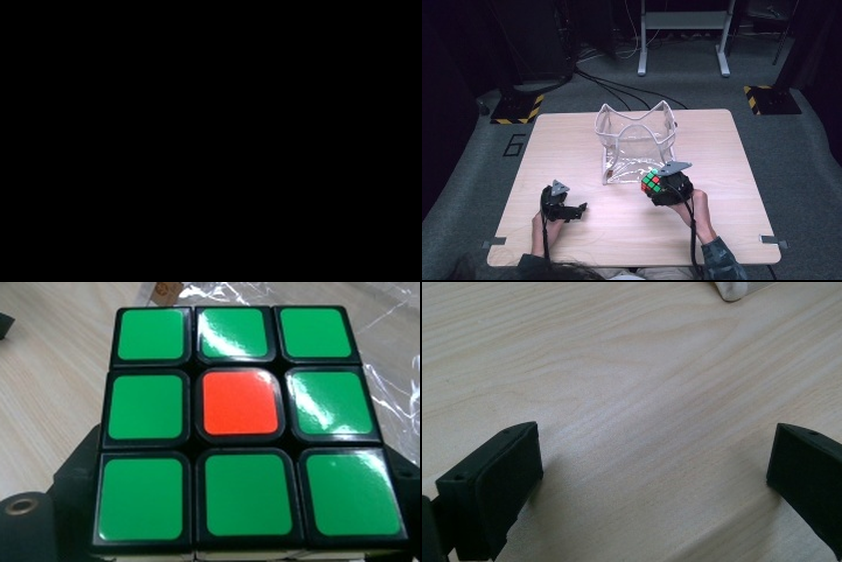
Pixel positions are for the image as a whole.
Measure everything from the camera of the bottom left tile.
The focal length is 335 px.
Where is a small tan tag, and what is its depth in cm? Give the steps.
Location: (164, 287)
Edge pixels: (155, 285), (179, 296)
Apparent span = √((179 - 155)² + (296 - 285)²) = 26 px
Actual span ≈ 1.9 cm
Depth = focal length × actual span / apparent span = 335 × 1.9 / 26 = 24.5 cm
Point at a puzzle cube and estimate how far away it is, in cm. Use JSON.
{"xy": [244, 426], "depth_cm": 6.1}
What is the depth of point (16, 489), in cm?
19.7
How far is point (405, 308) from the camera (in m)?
0.292
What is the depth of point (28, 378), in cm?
24.1
